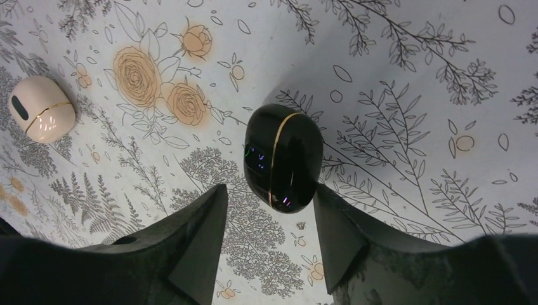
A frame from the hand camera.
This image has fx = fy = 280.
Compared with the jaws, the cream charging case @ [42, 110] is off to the left.
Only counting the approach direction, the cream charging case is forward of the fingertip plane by 68 millimetres.
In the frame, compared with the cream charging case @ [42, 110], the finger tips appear lower.
